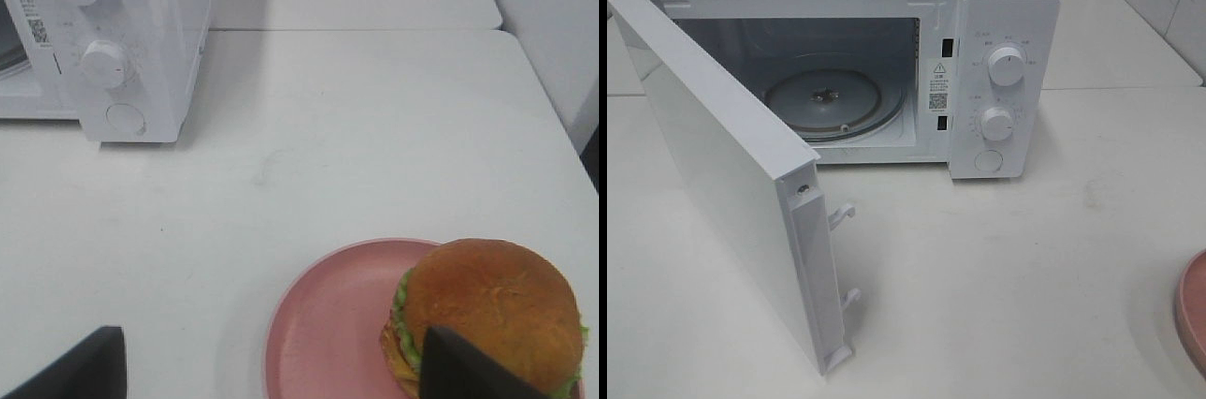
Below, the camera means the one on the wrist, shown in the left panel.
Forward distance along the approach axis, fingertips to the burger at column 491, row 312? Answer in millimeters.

145 mm

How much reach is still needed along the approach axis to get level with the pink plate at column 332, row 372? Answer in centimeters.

20.4 cm

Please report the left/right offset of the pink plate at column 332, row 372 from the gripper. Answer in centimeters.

4.5 cm right

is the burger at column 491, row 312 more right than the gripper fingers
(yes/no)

yes

